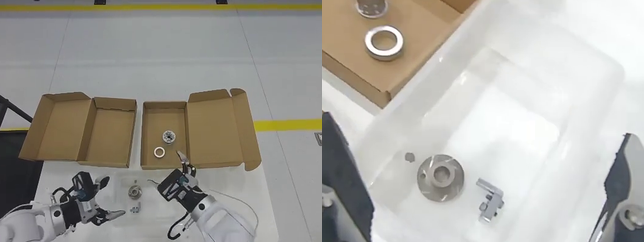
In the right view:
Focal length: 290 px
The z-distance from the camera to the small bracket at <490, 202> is 0.348 m.
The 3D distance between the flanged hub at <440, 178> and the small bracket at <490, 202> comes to 0.067 m.
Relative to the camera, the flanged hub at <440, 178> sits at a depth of 0.345 m.
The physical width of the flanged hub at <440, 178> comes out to 0.056 m.
